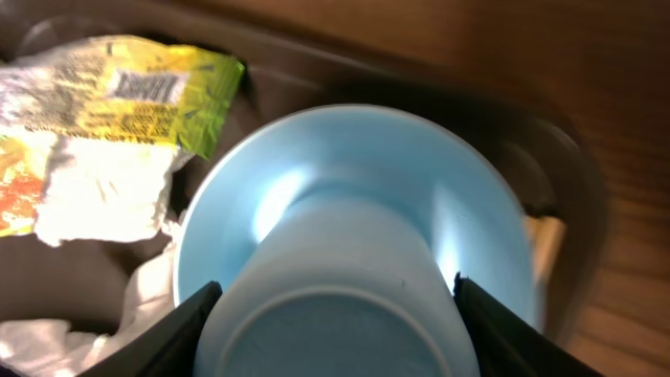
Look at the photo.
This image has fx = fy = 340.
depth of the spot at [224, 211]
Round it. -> The spot at [224, 211] sits 12 cm from the camera.
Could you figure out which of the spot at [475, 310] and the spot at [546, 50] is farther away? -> Out of the spot at [475, 310] and the spot at [546, 50], the one further from the camera is the spot at [546, 50].
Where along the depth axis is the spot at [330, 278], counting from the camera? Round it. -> The distance from the camera to the spot at [330, 278] comes out to 7 cm.
